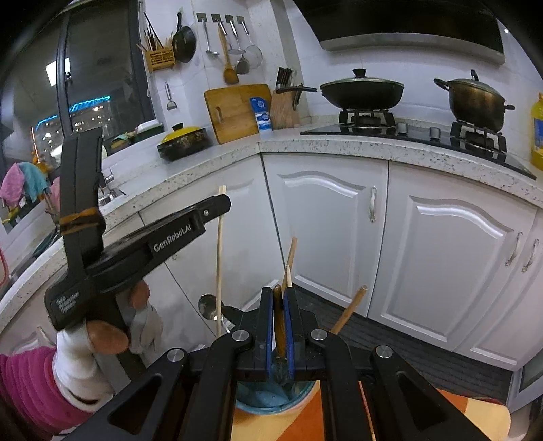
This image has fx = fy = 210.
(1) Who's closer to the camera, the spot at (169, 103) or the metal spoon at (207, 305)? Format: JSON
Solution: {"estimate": "metal spoon at (207, 305)"}
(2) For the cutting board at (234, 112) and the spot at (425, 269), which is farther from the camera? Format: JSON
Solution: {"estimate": "cutting board at (234, 112)"}
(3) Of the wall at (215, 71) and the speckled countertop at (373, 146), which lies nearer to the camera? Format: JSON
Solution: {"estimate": "speckled countertop"}
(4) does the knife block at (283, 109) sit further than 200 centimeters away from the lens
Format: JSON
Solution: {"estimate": false}
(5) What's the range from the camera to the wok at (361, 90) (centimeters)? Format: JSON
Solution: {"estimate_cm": 49.9}
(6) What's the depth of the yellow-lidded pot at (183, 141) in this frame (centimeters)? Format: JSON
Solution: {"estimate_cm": 76.7}
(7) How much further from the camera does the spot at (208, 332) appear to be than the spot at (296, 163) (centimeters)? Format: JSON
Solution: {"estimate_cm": 14.1}
